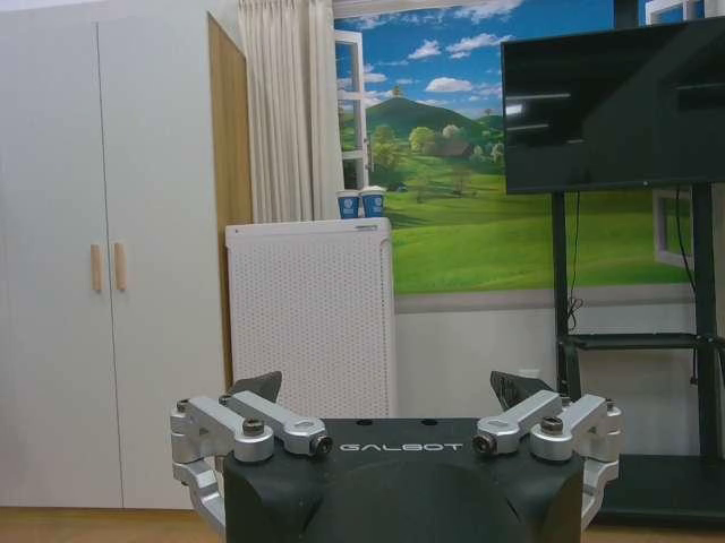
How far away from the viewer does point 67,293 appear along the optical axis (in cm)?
156.2

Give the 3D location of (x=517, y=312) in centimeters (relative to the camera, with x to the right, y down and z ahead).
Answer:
(64.8, 14.3, 188.2)

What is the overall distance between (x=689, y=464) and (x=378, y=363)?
1300 mm

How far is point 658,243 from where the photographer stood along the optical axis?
180.6 cm

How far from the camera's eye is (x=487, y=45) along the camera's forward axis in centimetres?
186.0

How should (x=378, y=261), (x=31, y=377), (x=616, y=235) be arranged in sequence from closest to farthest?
(x=378, y=261)
(x=31, y=377)
(x=616, y=235)

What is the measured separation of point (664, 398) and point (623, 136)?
1.083 metres

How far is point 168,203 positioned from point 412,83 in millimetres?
1119

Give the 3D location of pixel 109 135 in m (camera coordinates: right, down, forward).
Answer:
(-0.876, -0.497, 1.527)

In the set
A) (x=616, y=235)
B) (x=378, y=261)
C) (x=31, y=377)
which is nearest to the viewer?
(x=378, y=261)

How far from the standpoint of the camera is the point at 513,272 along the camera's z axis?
1.877m

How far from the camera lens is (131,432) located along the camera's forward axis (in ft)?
5.116

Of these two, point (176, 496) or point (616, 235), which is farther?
point (616, 235)

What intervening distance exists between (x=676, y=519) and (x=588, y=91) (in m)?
1.459

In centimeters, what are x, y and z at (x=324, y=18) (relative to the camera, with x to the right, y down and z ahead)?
(-16.1, -107.6, 182.7)

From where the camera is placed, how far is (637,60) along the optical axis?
1558 mm

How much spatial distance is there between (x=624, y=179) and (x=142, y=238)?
1.708 meters

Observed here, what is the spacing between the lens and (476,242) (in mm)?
1892

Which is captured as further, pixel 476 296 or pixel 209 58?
pixel 476 296

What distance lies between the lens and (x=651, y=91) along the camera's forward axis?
155.6 centimetres

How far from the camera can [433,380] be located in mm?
1934

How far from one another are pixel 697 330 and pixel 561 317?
0.507m

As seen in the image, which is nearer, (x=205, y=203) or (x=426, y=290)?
(x=205, y=203)
